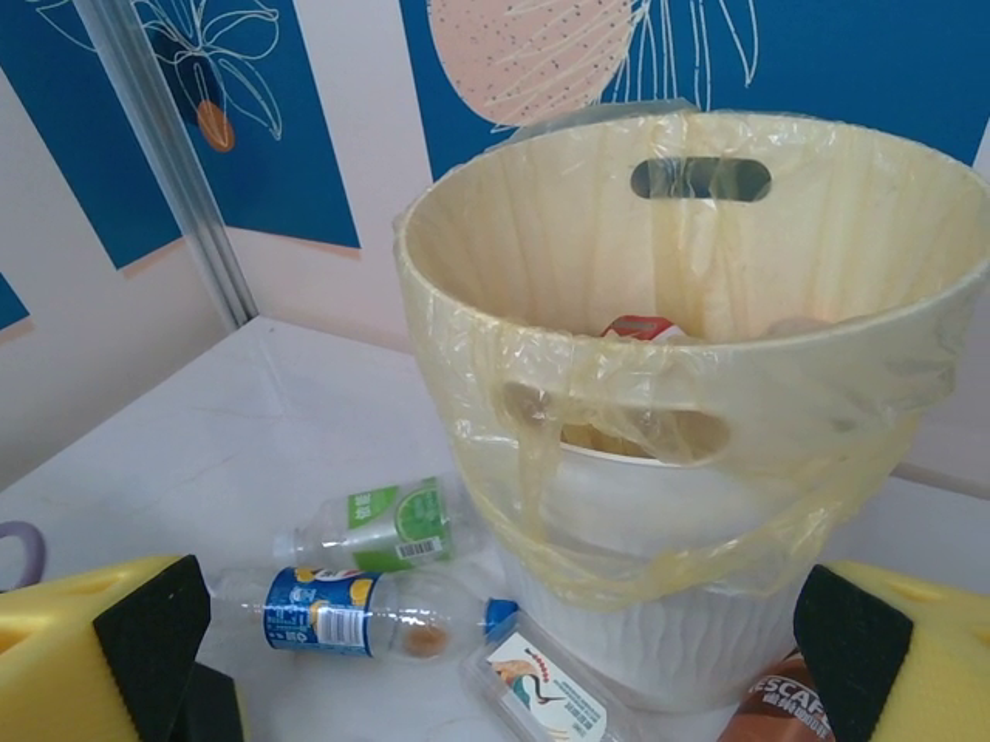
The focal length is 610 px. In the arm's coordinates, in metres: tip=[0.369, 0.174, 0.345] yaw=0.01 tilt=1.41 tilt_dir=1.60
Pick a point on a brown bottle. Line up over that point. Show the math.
Brown bottle: pixel (781, 710)
Where the gripper would land: below the image
Gap right in the image ~ 0.120 m
Gap up in the image ~ 0.099 m
Image right, in the arm's axes = (cos(yaw), sin(yaw)) = (cos(0.01), sin(0.01)) = (1.000, 0.010)
Image up, in the arm's axes = (-sin(yaw), cos(yaw)) = (-0.010, 1.000)
Move = gap right * image right + gap up * image up = 0.120 * (1.000, 0.010) + 0.099 * (-0.010, 1.000) = (0.119, 0.100) m
New position = tip + move = (0.369, 0.174) + (0.119, 0.100) = (0.488, 0.274) m
Length of the move = sqrt(0.119**2 + 0.100**2) = 0.155 m
Lined up already (within 0.02 m)? 0.155 >= 0.02, so no
